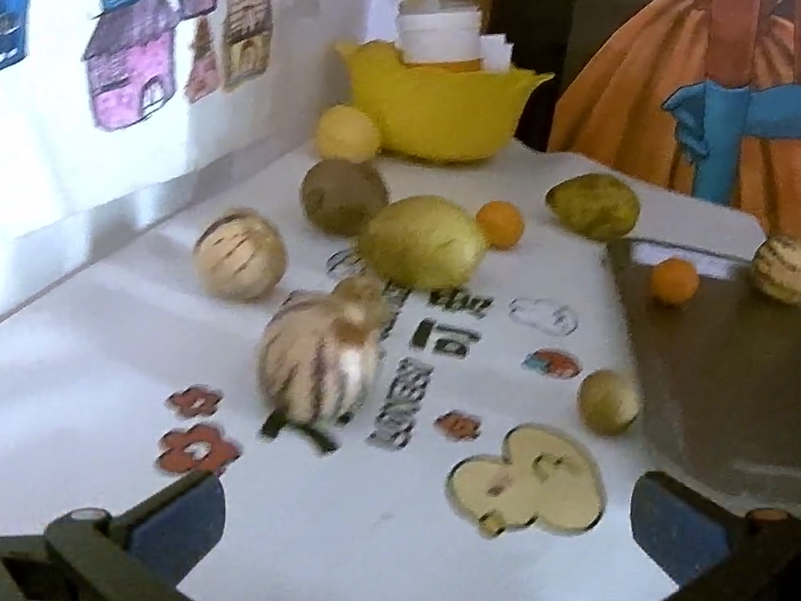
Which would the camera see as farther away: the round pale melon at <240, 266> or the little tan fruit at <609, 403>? The round pale melon.
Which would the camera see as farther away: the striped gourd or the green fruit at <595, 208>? The green fruit.
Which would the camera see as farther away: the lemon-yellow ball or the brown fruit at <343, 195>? The lemon-yellow ball.
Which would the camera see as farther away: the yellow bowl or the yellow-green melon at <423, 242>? The yellow bowl.
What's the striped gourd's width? Around 4.5 cm.
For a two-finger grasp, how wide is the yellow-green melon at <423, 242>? Around 6.4 cm.
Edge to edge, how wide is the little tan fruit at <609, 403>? Around 2.9 cm.
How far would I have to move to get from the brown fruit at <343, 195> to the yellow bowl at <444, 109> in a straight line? Around 20.8 cm.
